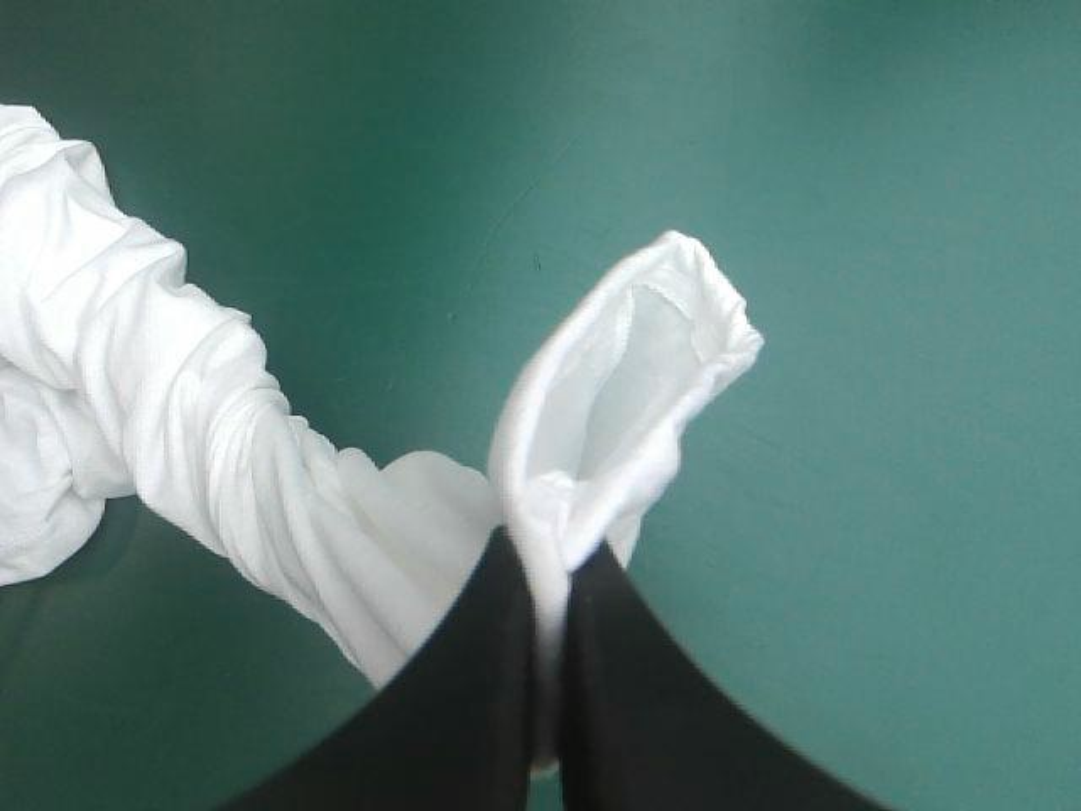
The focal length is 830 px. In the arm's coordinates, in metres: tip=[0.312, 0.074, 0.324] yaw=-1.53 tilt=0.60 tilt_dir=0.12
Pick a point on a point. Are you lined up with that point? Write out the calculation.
Point: at (544, 565)
Going straight down, the gripper lands at: (566, 576)
Error right in the picture ≈ 0.000 m
Error up in the picture ≈ 0.003 m
Picture right, in the arm's axes = (cos(yaw), sin(yaw)) = (cos(-1.53), sin(-1.53)) = (0.041, -0.999)
Picture up, in the arm's axes = (-sin(yaw), cos(yaw)) = (0.999, 0.041)
Move = error right × picture right + error up × picture up = 0.000 × (0.041, -0.999) + 0.003 × (0.999, 0.041) = (0.003, 0.000) m
Goal = tip + move = (0.312, 0.074) + (0.003, 0.000) = (0.315, 0.074) m
Distance to move = √(0.003² + 0.000²) = 0.003 m
Lined up (within 0.02 m)? 0.003 < 0.02, so yes
